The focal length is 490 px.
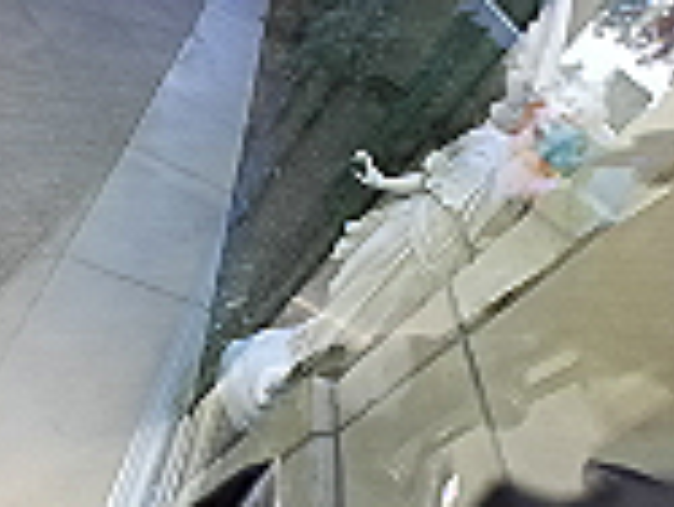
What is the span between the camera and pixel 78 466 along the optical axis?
3.564 ft

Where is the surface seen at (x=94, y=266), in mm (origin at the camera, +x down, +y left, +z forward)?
(38, 682, 1418)

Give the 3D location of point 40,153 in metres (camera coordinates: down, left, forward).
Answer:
(-0.297, 0.878, 1.501)

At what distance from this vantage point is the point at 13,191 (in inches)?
54.17

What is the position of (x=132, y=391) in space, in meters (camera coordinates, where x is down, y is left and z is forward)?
(0.346, 0.511, 1.254)

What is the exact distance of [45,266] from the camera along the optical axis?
1.33 metres

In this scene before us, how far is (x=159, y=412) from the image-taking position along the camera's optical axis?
1.22 meters

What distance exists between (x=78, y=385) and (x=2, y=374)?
15.3 centimetres

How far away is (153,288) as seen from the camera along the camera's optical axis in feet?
4.85

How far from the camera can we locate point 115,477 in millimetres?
1106

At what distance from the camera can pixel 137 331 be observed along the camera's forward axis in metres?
1.37

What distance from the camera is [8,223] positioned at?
4.307 feet

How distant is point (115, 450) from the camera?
1.14 metres
